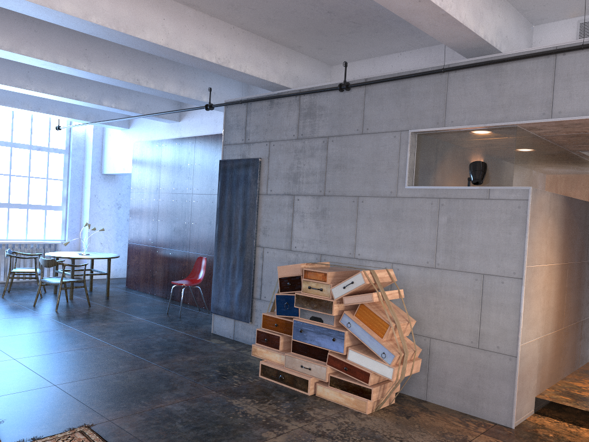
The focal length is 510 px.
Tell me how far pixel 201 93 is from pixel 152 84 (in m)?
0.83

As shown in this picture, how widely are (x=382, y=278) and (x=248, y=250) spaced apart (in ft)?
8.31

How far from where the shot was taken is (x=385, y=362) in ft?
15.0

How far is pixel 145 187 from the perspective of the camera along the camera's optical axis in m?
10.7

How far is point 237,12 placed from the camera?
18.4ft

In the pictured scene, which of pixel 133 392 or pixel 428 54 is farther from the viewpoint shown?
pixel 428 54

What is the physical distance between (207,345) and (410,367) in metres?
3.08

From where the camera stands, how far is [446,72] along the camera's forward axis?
16.5 feet

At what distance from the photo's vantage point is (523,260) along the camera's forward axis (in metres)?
4.49

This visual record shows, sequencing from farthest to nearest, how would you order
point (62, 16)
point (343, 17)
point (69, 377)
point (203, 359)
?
point (203, 359)
point (343, 17)
point (69, 377)
point (62, 16)

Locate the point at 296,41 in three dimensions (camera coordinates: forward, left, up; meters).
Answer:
(6.42, 0.25, 2.41)

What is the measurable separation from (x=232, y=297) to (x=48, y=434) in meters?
3.37

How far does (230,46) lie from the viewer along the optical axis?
6.00 m

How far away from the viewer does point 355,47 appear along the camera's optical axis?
6.52 m

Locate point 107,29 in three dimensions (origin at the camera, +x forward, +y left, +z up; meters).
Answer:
(4.94, 2.03, 1.97)

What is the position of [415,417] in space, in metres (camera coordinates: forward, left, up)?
(4.64, -0.91, -1.69)

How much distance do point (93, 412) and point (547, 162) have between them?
196 inches

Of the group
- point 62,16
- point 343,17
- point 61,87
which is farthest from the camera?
point 61,87

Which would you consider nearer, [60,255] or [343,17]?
[343,17]

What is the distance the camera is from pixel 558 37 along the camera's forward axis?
17.5ft

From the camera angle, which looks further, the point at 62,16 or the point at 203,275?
the point at 203,275

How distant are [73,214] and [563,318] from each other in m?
10.7

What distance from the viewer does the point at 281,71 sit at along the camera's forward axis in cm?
664
